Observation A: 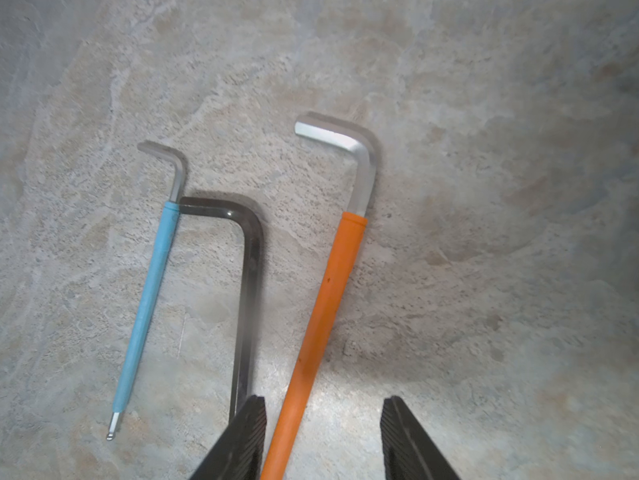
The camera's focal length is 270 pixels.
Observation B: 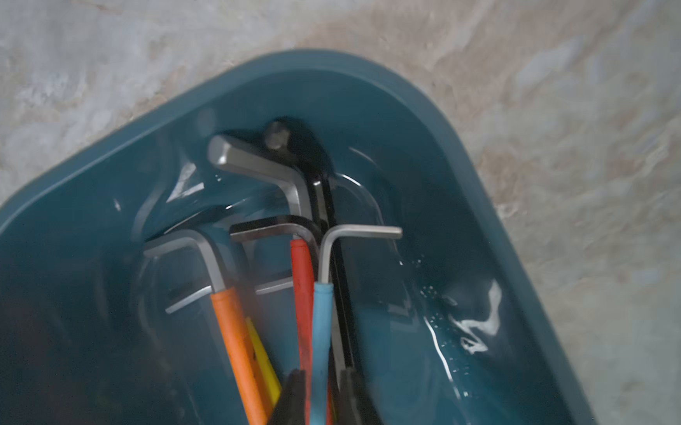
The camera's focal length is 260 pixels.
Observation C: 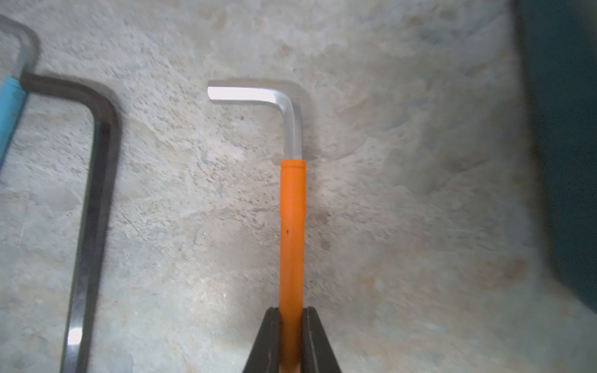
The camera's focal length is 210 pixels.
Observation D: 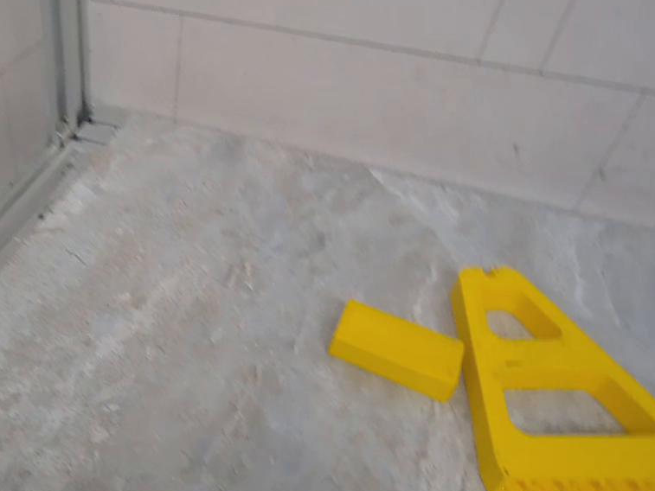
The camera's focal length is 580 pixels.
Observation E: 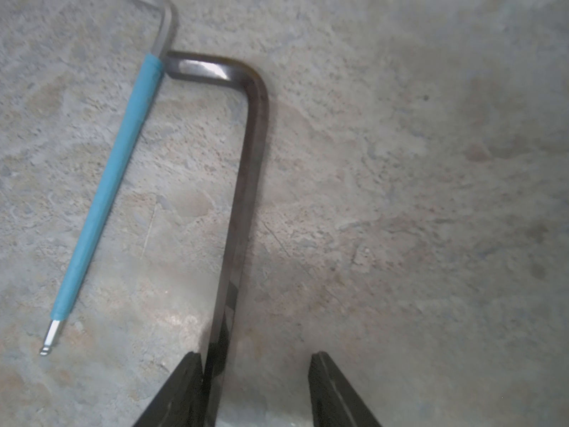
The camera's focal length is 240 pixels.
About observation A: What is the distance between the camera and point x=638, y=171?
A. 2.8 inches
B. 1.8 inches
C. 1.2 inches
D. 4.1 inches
D. 4.1 inches
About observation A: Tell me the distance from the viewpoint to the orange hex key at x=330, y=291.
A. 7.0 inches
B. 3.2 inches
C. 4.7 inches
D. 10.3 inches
C. 4.7 inches
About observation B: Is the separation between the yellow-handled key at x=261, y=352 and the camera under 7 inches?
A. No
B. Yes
B. Yes
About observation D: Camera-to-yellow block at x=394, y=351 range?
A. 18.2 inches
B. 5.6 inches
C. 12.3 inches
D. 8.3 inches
C. 12.3 inches
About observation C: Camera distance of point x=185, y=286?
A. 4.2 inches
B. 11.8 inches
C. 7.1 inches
A. 4.2 inches
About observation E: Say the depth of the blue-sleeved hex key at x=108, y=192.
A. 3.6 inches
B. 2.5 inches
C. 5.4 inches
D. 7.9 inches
A. 3.6 inches
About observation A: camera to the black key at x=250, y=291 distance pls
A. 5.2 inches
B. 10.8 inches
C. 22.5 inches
A. 5.2 inches
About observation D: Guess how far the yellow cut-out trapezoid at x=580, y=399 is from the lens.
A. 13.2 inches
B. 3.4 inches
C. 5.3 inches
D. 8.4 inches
A. 13.2 inches
